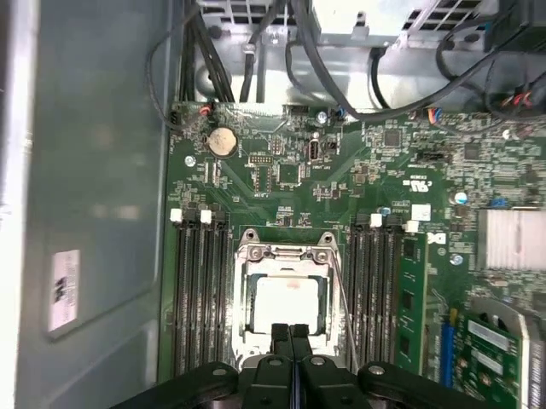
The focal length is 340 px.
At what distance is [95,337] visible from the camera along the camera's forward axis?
0.529ft

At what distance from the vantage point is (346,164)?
0.24m

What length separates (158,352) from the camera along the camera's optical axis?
0.24 m

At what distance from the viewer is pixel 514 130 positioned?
0.797 ft

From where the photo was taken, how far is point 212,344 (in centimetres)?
24.1

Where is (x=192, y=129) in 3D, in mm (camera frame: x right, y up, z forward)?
(-57, 58, 247)

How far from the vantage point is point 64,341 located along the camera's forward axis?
0.448 feet

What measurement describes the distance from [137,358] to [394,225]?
19.2 centimetres

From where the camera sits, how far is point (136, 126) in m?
0.20

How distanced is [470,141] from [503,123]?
27 millimetres

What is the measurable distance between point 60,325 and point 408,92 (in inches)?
10.43

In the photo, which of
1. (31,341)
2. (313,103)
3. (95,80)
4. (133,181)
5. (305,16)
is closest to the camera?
(31,341)

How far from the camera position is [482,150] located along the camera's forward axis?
0.24m

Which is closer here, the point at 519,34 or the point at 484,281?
the point at 519,34

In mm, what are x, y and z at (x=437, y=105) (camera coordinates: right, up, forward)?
(126, 78, 254)

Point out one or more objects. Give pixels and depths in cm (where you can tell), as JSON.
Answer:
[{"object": "thin wire locking lever", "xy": [343, 294]}, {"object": "silver cpu cover", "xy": [281, 253], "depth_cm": 23.7}]

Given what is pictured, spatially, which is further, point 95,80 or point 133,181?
point 133,181

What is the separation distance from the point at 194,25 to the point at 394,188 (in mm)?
192
